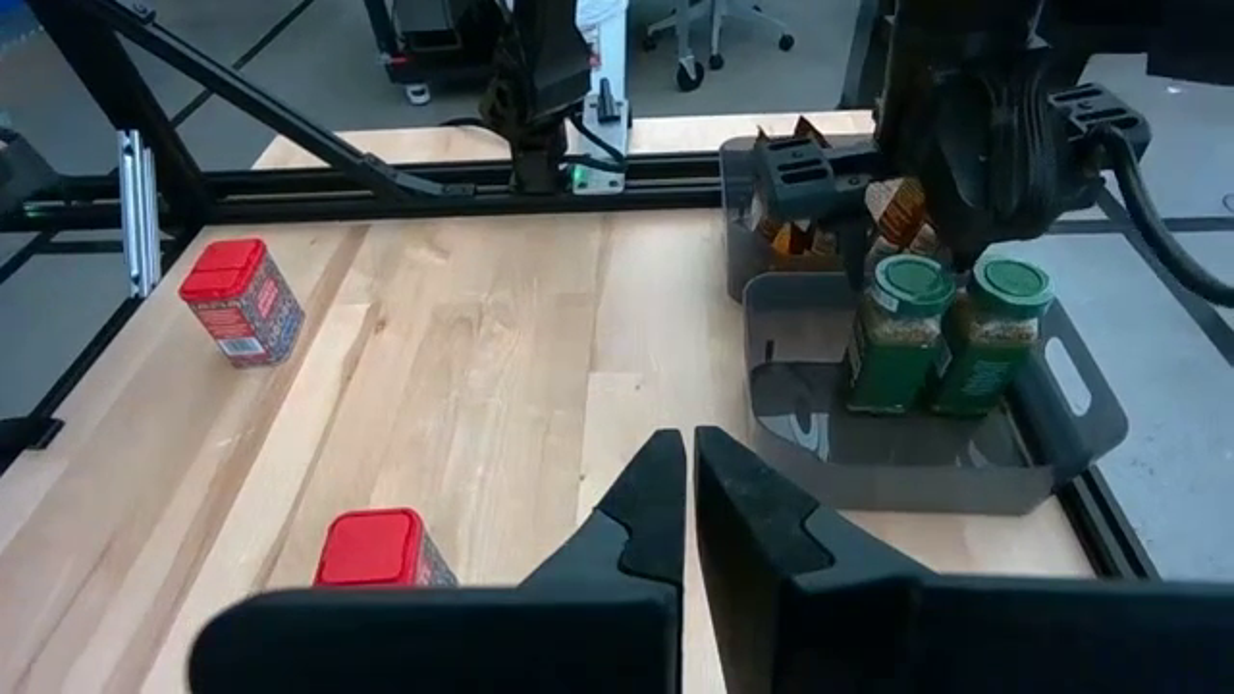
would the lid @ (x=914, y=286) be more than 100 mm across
No
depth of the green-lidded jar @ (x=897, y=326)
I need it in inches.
14.8 in
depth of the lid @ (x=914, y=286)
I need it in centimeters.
36.8 cm
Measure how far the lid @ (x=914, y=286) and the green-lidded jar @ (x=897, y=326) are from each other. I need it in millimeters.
26 mm
